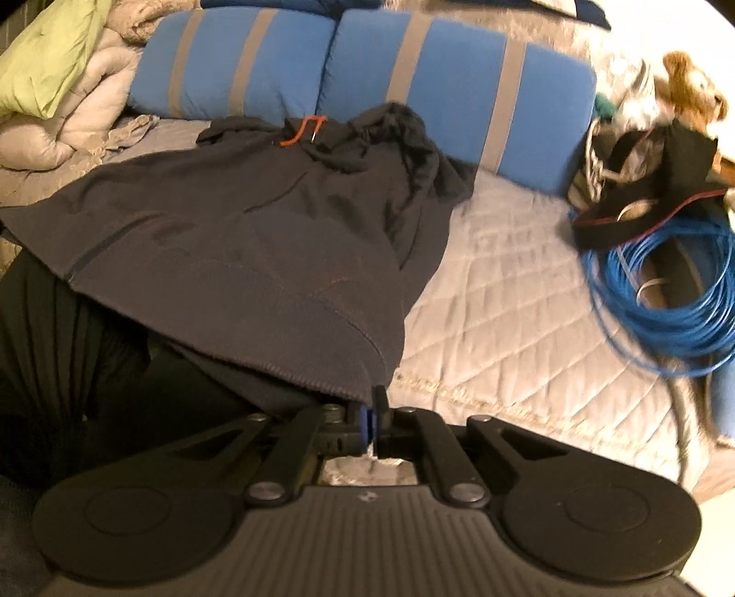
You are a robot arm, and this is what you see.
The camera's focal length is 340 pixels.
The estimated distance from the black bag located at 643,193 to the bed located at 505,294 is 0.399 m.
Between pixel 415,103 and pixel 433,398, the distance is 0.601 m.
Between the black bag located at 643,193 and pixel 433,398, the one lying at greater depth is the black bag located at 643,193.
